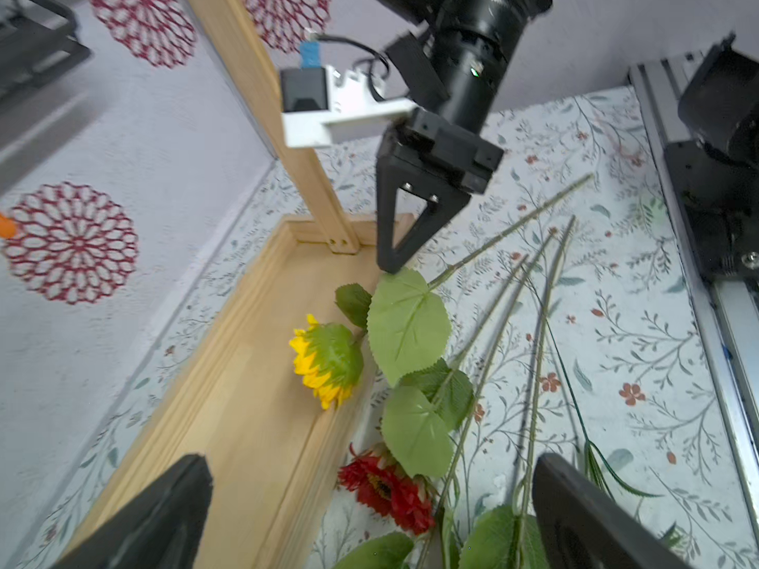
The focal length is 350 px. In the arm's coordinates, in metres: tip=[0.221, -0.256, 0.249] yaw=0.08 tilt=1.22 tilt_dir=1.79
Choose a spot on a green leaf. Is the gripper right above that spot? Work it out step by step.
Green leaf: at (409, 318)
Going straight down, the gripper lands at: (487, 552)
Offset right in the picture ≈ -0.016 m
Offset up in the picture ≈ 0.117 m
Picture right, in the arm's axes = (cos(yaw), sin(yaw)) = (cos(0.08), sin(0.08)) = (0.997, 0.080)
Picture up, in the arm's axes = (-sin(yaw), cos(yaw)) = (-0.080, 0.997)
Move = offset right × picture right + offset up × picture up = -0.016 × (0.997, 0.080) + 0.117 × (-0.080, 0.997) = (-0.025, 0.115) m
Target = tip + move = (0.221, -0.256) + (-0.025, 0.115) = (0.196, -0.141) m
Distance to move = √((-0.025)² + 0.115²) = 0.118 m
Lined up (within 0.02 m)? 0.118 ≥ 0.02, so no
